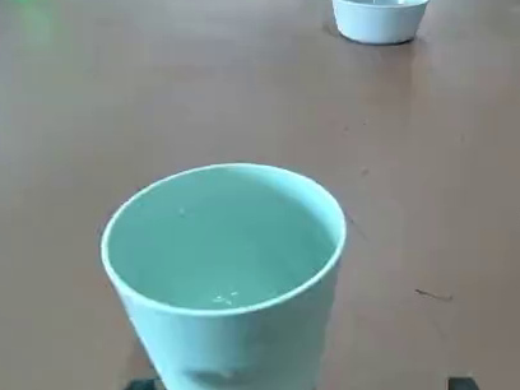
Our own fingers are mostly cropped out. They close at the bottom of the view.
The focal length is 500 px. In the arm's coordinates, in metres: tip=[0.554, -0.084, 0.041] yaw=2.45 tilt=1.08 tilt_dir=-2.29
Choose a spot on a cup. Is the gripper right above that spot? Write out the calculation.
Cup: pixel (221, 256)
Going straight down, the gripper lands at: (307, 381)
Offset right in the image ≈ -0.039 m
Offset up in the image ≈ 0.061 m
Image right, in the arm's axes = (cos(yaw), sin(yaw)) = (cos(2.45), sin(2.45)) = (-0.770, 0.638)
Image up, in the arm's axes = (-sin(yaw), cos(yaw)) = (-0.638, -0.770)
Move = offset right × image right + offset up × image up = -0.039 × (-0.770, 0.638) + 0.061 × (-0.638, -0.770) = (-0.009, -0.072) m
New position = tip + move = (0.554, -0.084) + (-0.009, -0.072) = (0.545, -0.156) m
Distance to move = √((-0.009)² + (-0.072)²) = 0.073 m
Lined up (within 0.02 m)? 0.073 ≥ 0.02, so no
